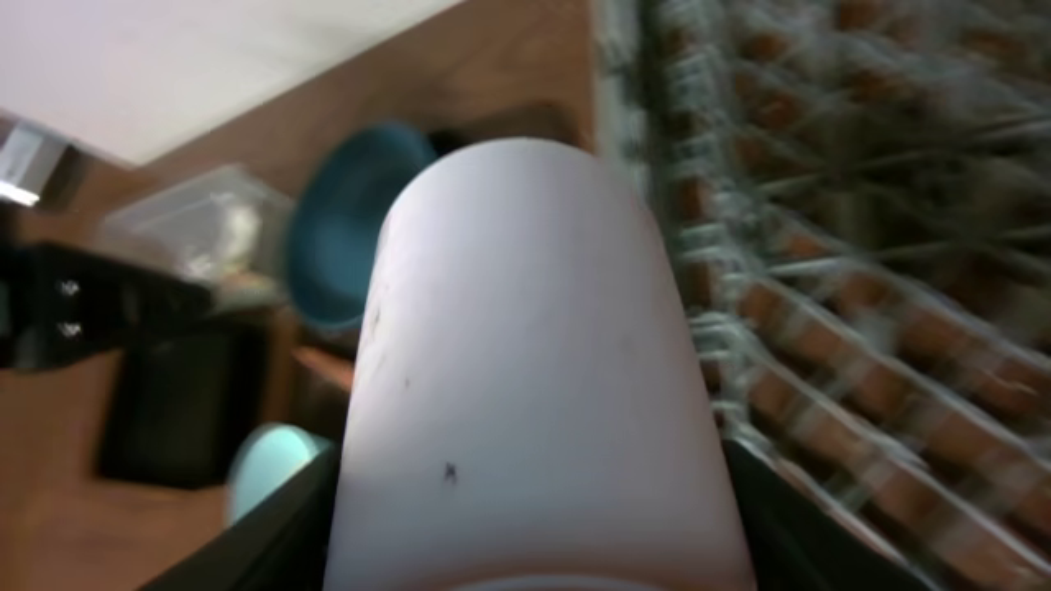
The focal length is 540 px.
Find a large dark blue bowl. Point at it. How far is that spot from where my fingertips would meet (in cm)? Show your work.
Where the fingertips would meet: at (518, 488), depth ≈ 9.5 cm
Large dark blue bowl: at (381, 158), depth ≈ 52.8 cm
Ahead = object depth − fingertip depth = 52.8 − 9.5 = 43.3 cm
Right of the fingertips ≈ -13.7 cm
Down from the fingertips ≈ -16.8 cm
Total distance = √(ahead² + right² + down²) = √(43.3² + (-13.7)² + (-16.8)²) = 48.4 cm
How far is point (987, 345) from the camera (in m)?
0.256
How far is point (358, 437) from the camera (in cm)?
8.1
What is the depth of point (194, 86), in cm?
73.8
